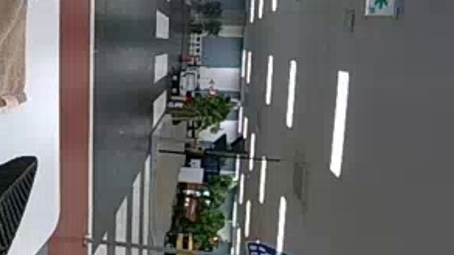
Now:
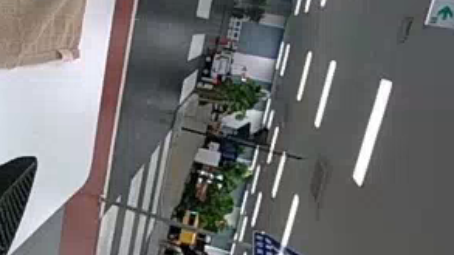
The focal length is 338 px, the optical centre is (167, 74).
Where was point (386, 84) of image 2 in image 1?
[343, 75]
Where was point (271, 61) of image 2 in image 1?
[236, 70]
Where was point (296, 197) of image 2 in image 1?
[283, 198]
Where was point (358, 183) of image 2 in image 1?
[336, 174]
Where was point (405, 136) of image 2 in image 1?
[369, 122]
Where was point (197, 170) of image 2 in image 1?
[183, 190]
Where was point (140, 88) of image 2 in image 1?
[110, 120]
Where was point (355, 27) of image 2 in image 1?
[306, 26]
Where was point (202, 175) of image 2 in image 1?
[188, 194]
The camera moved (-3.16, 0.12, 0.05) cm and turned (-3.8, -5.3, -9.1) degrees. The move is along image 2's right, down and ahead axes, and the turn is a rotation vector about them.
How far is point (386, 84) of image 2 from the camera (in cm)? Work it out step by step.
Match in image 1: (343, 75)
Lens distortion: small
With the camera's turn undone = (343, 75) rotated by (3.8, 5.3, 9.1) degrees = (384, 84)
Disparity in x = 384 - 386 = -2 px, too small to triangulate
Depth by eye ≈ 372.0 cm
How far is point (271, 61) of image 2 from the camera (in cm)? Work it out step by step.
Match in image 1: (236, 70)
Lens distortion: small
With the camera's turn undone = (236, 70) rotated by (3.8, 5.3, 9.1) degrees = (271, 61)
Disparity in x = 271 - 271 = 0 px, too small to triangulate
Depth by eye ≈ 1482.8 cm
